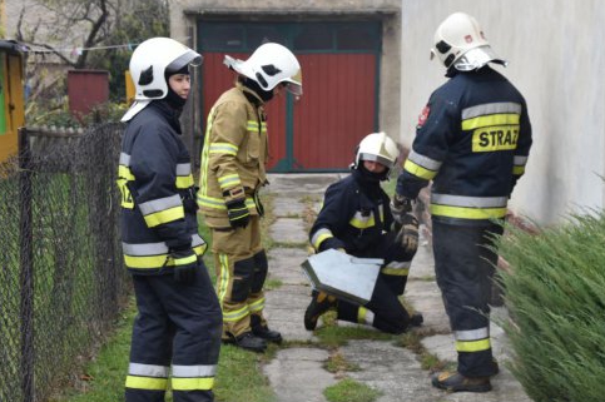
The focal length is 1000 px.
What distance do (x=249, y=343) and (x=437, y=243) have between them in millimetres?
1526

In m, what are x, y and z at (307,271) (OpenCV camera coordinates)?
(0.03, 0.47, 6.73)

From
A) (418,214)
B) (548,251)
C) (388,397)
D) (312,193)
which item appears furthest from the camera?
(312,193)

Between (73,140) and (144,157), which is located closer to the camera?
(144,157)

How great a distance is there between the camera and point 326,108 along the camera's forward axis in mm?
17802

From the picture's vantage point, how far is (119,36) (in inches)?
826

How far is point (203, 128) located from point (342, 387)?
1192 centimetres

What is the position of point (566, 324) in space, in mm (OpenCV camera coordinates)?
(1058, 496, 3969)

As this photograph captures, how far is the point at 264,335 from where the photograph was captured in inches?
275

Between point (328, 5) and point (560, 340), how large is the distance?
13.2 metres

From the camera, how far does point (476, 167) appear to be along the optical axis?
5843mm

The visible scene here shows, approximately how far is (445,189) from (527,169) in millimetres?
1726

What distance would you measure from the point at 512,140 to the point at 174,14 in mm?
11737

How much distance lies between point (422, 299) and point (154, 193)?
385cm

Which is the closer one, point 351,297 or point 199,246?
point 199,246

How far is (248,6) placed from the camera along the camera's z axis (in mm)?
16748

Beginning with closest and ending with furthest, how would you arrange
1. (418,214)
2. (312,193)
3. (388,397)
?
(388,397), (418,214), (312,193)

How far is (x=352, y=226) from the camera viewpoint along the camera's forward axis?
7.09 metres

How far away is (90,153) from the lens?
675 cm

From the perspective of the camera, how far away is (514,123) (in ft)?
19.4

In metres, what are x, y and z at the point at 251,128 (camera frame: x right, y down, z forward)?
(-0.34, -0.48, 6.56)

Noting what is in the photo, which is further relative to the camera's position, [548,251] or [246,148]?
[246,148]

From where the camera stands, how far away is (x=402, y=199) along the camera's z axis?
611 cm
